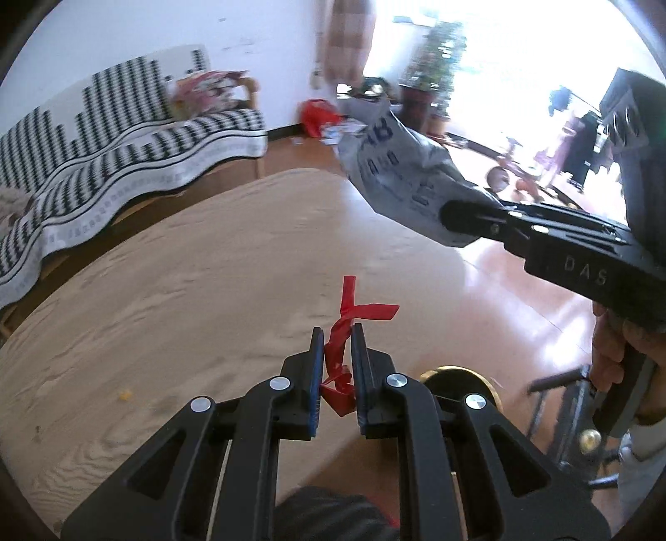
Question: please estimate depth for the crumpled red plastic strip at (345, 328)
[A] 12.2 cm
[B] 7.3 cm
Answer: A

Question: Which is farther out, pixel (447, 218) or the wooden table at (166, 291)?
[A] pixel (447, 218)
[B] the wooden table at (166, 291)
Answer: B

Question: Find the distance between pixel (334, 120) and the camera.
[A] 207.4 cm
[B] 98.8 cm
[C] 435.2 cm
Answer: A

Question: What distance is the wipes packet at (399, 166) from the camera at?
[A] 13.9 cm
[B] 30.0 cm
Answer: A

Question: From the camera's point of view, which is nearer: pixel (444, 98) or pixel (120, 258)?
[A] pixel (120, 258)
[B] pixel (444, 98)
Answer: A

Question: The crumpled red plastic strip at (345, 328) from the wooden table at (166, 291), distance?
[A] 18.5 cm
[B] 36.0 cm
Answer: B

